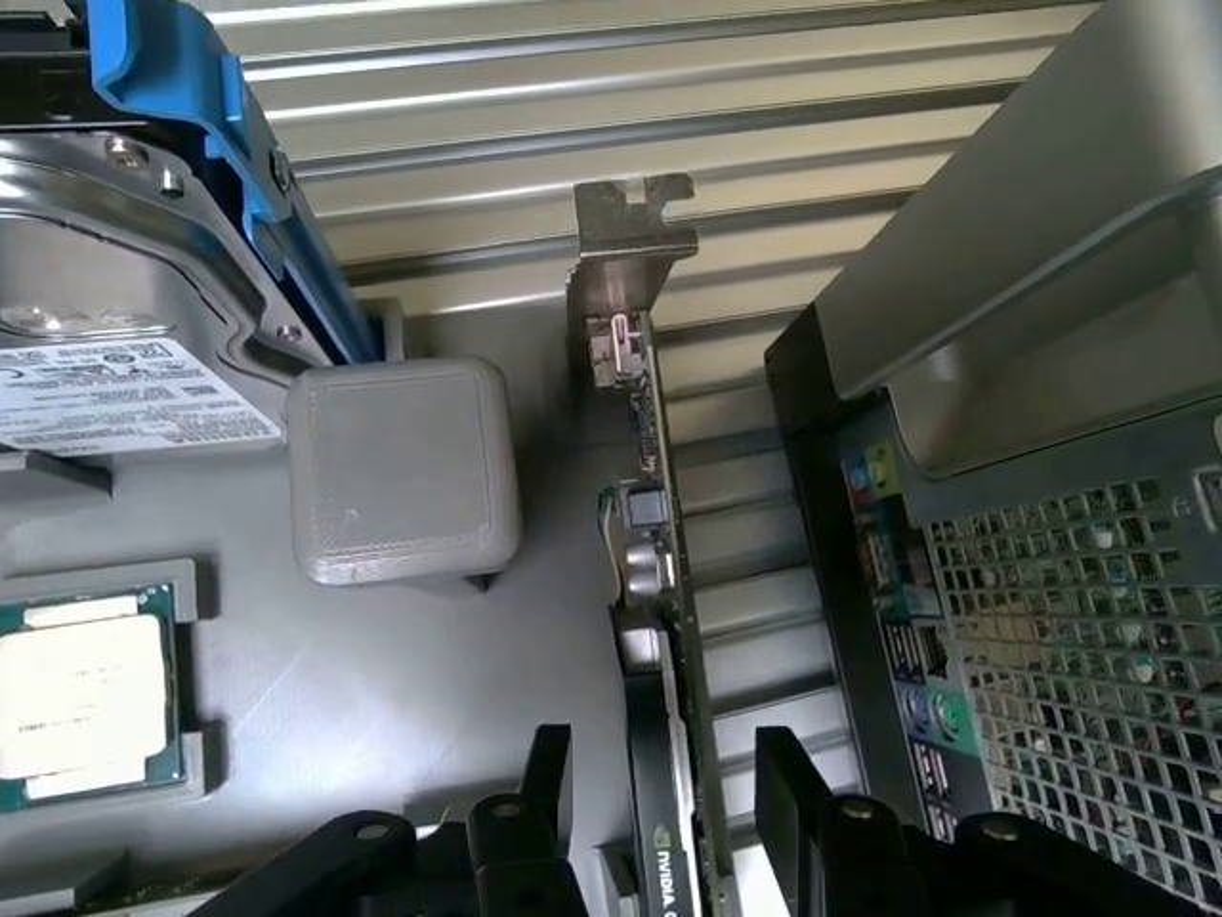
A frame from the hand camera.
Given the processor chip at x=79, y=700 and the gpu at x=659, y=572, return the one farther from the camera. The processor chip is farther.
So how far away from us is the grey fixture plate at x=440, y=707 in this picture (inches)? Estimated at 8.7 in.
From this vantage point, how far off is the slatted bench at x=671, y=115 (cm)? Somewhere near 27.6 cm.
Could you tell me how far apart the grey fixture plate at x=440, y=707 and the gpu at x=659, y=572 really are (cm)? Estimated: 9.9 cm.
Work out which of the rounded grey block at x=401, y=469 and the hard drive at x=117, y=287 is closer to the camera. The rounded grey block sits closer.
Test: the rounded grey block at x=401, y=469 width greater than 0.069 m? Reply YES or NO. NO.
